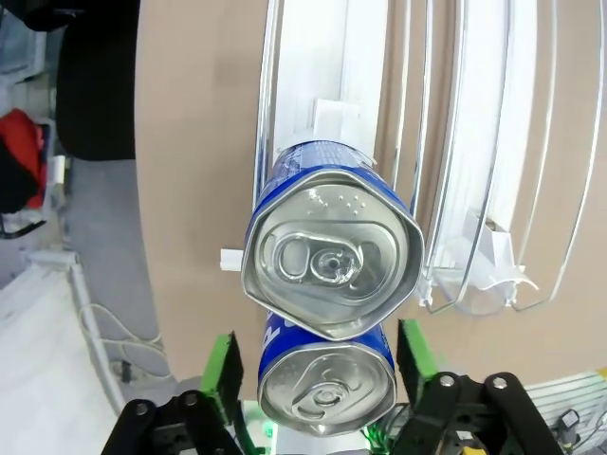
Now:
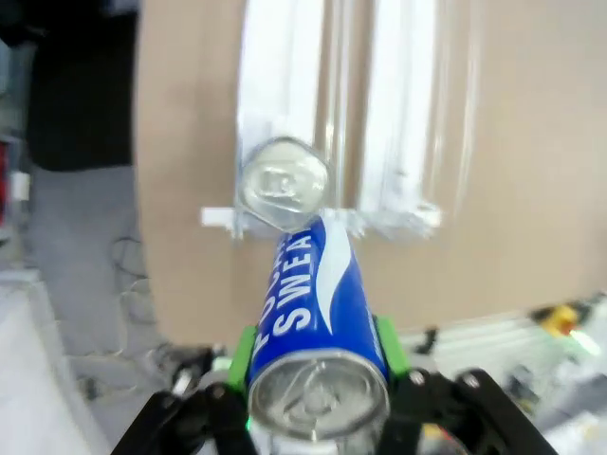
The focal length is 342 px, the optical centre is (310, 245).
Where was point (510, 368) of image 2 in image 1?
[561, 412]
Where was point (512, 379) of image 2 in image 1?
[560, 422]
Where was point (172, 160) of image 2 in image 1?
[178, 184]
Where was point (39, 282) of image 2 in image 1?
[76, 264]
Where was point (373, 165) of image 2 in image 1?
[455, 205]
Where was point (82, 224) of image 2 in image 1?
[124, 210]
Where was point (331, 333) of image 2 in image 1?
moved
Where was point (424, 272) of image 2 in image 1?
[497, 336]
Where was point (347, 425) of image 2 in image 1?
moved
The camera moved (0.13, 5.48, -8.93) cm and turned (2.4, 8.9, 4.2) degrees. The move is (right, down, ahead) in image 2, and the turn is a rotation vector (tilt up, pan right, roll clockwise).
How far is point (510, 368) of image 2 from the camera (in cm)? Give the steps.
In image 1: (561, 412)
Lens distortion: too large to triangulate
Depth by eye ≈ 71.6 cm
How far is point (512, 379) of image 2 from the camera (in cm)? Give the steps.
In image 1: (560, 422)
Lens distortion: too large to triangulate
Depth by eye ≈ 72.2 cm
